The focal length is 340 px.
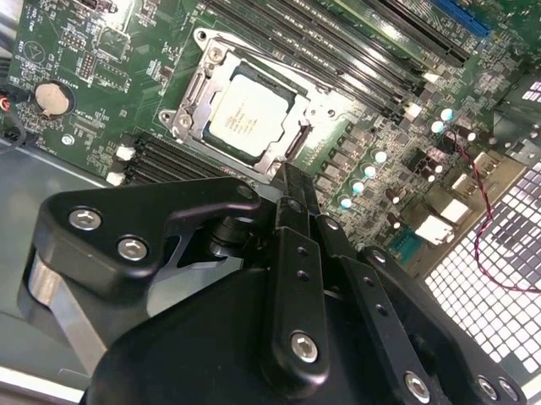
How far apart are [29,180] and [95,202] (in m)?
0.168

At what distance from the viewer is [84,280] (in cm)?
6.7

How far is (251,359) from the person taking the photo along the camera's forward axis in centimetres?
6.3

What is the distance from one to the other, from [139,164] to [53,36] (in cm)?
9.0

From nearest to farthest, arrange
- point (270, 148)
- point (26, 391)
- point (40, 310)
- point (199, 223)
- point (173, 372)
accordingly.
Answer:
point (173, 372), point (40, 310), point (199, 223), point (26, 391), point (270, 148)

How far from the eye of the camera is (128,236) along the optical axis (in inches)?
2.85

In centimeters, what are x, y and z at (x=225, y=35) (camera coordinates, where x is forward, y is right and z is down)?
(20.2, -2.7, -10.0)

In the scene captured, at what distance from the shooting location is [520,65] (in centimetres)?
21.5

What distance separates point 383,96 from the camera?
0.218 metres

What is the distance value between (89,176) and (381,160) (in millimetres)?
207

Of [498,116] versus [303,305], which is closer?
[303,305]

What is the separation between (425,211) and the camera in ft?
0.775

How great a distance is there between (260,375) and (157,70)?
0.201m

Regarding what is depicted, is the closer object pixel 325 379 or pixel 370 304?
pixel 325 379

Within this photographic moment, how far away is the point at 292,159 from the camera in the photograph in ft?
0.769

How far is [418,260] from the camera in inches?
10.07

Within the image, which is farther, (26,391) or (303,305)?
(26,391)

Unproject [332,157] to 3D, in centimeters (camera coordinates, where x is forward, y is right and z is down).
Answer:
(23.4, 4.4, -3.0)

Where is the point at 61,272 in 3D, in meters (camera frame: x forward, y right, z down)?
(0.068, -0.043, 0.015)

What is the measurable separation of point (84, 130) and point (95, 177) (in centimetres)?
3.4

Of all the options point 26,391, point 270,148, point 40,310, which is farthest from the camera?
point 270,148

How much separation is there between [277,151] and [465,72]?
5.22 inches

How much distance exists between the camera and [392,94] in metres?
0.216
